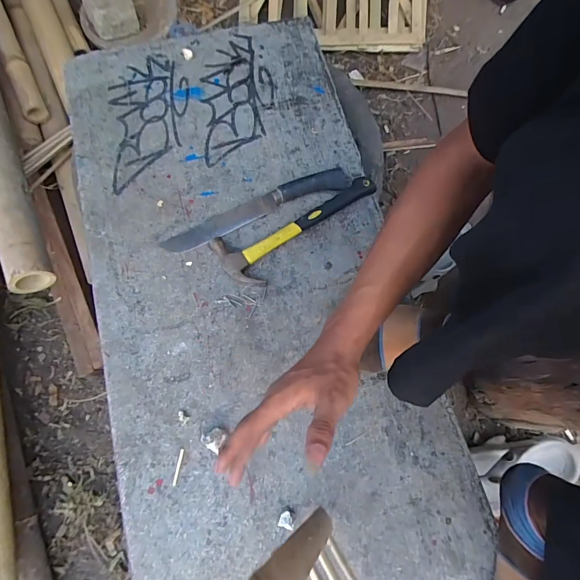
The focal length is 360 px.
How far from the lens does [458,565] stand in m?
0.449

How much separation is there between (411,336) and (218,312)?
0.266 metres

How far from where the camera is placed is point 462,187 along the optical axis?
32.4 centimetres

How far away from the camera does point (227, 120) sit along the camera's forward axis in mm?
601

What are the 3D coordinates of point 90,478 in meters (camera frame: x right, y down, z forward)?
(-0.377, 0.357, 0.682)

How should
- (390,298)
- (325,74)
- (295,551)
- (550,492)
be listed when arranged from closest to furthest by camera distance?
(295,551), (390,298), (550,492), (325,74)

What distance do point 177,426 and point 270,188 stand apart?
0.375 meters

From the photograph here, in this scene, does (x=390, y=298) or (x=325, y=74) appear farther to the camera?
(x=325, y=74)

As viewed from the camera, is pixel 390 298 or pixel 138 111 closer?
pixel 390 298

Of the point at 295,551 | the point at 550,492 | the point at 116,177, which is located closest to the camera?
the point at 295,551

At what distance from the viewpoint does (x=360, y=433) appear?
0.485 meters

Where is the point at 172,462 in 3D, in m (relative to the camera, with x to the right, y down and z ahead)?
(-0.152, 0.223, 0.465)

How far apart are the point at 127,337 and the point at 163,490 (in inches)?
8.03

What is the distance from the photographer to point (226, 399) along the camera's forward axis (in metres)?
0.489

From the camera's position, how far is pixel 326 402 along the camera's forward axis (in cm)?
29.9

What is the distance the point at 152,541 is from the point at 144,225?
422 millimetres

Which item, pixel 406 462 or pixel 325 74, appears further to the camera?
pixel 325 74

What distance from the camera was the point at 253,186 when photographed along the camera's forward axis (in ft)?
1.879

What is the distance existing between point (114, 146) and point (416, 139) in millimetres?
729

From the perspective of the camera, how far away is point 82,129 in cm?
58.3

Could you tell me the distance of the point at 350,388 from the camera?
0.315 metres

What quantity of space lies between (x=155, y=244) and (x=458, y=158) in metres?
0.416

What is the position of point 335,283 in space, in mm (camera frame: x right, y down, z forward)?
(67, -10, 540)
